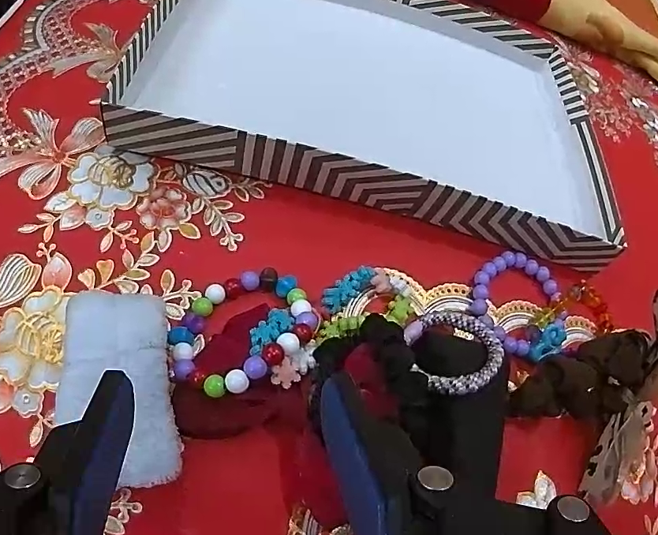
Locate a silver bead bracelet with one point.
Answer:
(459, 358)

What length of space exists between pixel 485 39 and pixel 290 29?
183mm

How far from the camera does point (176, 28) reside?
0.319 metres

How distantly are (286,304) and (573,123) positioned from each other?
289 millimetres

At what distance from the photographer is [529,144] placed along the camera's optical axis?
353 mm

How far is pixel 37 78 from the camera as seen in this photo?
27.8 cm

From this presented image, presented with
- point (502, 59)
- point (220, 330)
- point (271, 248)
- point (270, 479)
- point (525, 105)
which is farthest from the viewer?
point (502, 59)

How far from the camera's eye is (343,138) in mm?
303

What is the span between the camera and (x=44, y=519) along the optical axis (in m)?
0.062

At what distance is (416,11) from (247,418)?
36.5 cm

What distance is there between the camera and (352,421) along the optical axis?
0.101 m

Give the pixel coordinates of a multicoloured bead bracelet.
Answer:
(231, 334)

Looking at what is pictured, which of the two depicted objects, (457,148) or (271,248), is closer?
(271,248)

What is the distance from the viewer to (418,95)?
0.345 meters

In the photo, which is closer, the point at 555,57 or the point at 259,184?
the point at 259,184

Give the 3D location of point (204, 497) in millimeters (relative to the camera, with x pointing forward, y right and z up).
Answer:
(188, -50, -99)

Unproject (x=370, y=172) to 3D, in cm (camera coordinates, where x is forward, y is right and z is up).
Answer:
(25.1, 2.2, 4.9)

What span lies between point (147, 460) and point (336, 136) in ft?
0.725

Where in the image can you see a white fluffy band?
(117,362)

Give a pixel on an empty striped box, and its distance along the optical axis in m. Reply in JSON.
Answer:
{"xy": [310, 170], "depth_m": 0.256}

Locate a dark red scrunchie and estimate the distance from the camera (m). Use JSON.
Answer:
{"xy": [222, 413], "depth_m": 0.194}

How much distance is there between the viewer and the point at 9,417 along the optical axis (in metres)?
0.178
